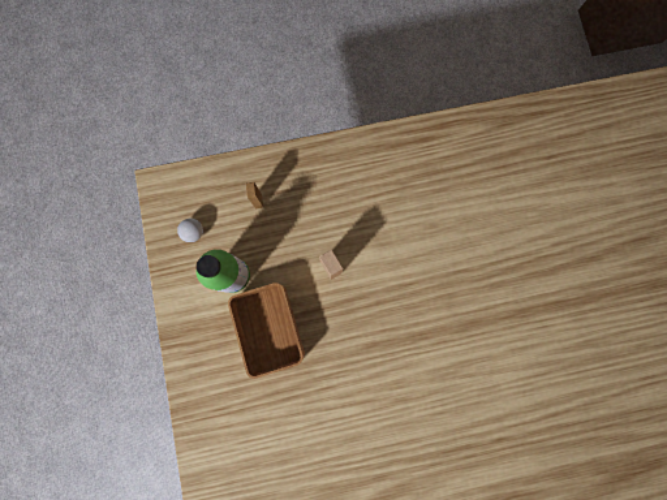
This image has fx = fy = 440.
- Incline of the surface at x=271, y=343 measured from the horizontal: 0 degrees
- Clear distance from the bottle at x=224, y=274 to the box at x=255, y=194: 0.090m
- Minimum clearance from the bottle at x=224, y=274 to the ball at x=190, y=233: 0.049m
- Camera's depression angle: 82 degrees
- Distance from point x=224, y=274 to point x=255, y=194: 0.139m
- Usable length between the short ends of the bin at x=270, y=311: 0.124m
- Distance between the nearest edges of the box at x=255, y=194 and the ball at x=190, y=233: 0.091m
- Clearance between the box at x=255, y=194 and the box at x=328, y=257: 0.136m
